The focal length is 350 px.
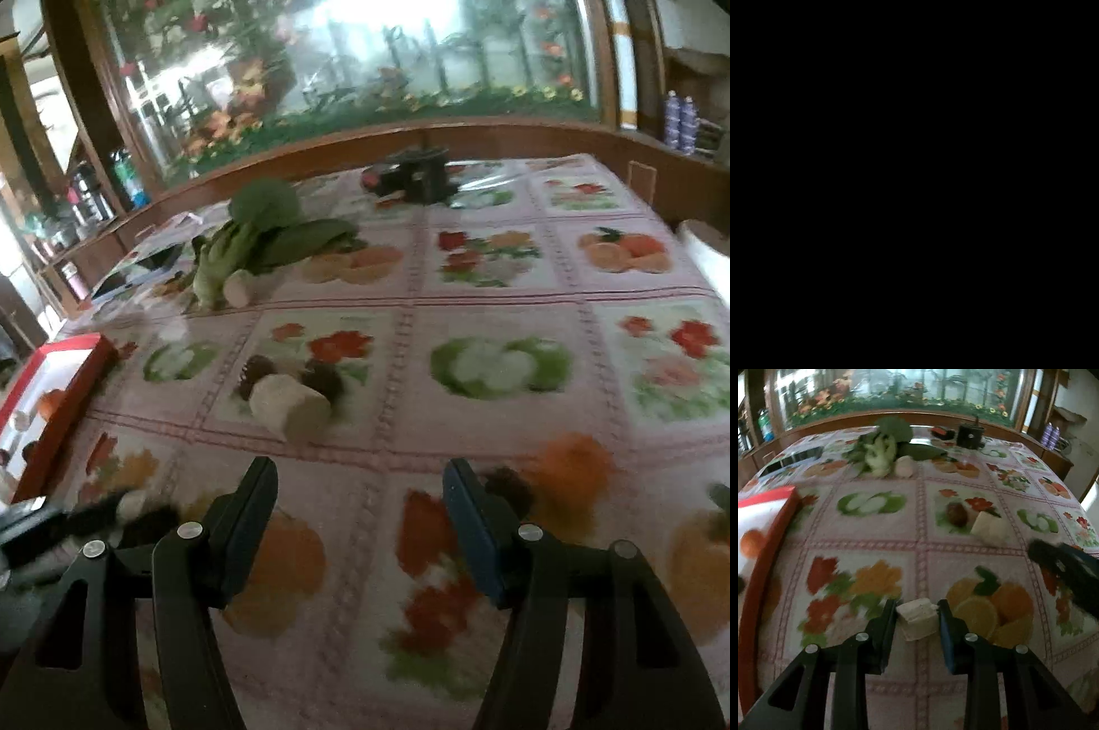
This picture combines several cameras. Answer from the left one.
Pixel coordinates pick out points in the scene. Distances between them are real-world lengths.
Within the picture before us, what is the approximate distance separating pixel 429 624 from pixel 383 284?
0.737 ft

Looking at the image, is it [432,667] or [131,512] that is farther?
[131,512]

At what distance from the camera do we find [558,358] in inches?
6.92

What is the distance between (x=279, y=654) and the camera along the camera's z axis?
104 millimetres

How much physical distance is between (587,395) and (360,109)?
3.855 ft

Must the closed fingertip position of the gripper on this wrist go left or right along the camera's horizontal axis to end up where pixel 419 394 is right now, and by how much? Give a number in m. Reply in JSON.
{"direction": "right", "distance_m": 0.032}

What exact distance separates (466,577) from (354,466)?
0.245 feet

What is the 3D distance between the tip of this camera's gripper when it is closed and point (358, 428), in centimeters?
5.0

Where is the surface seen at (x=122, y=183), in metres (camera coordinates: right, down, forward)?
(-1.050, -0.806, 1.075)

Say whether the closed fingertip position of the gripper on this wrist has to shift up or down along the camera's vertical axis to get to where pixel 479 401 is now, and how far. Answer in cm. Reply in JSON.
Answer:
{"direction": "up", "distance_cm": 2.1}

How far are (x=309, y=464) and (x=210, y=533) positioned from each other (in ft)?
0.31

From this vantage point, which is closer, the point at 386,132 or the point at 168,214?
the point at 386,132

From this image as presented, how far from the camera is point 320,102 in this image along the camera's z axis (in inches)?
37.06

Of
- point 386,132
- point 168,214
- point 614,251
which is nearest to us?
point 614,251

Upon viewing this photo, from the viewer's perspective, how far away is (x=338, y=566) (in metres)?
0.13

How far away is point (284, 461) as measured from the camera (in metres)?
0.17

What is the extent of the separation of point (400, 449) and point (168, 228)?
622 millimetres

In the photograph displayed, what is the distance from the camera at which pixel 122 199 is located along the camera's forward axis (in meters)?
1.14

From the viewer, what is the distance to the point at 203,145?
104.0 cm

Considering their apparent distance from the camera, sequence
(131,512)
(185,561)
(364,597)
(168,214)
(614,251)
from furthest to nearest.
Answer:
(168,214), (614,251), (131,512), (364,597), (185,561)

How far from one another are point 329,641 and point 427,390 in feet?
0.44

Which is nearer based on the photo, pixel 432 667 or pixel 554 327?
pixel 432 667

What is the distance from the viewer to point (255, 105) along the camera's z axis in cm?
92.2

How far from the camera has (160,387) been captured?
23.6 centimetres

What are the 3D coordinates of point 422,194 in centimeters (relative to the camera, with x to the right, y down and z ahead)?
(6.5, -19.1, 34.9)

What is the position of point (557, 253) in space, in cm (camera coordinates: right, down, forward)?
(15.5, -9.1, 23.8)

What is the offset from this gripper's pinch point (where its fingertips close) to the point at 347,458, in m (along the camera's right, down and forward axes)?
(-0.007, 0.006, 0.038)
